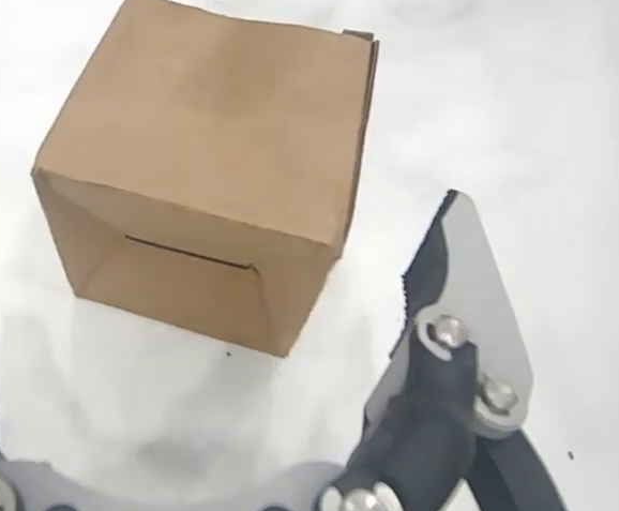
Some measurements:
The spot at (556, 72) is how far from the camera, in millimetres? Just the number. 300
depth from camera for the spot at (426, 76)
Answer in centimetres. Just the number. 28.0
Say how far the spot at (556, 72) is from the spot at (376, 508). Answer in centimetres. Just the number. 29.5
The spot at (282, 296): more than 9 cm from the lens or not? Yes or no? Yes.
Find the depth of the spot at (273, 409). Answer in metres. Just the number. 0.181
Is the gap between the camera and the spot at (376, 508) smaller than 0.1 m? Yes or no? Yes.
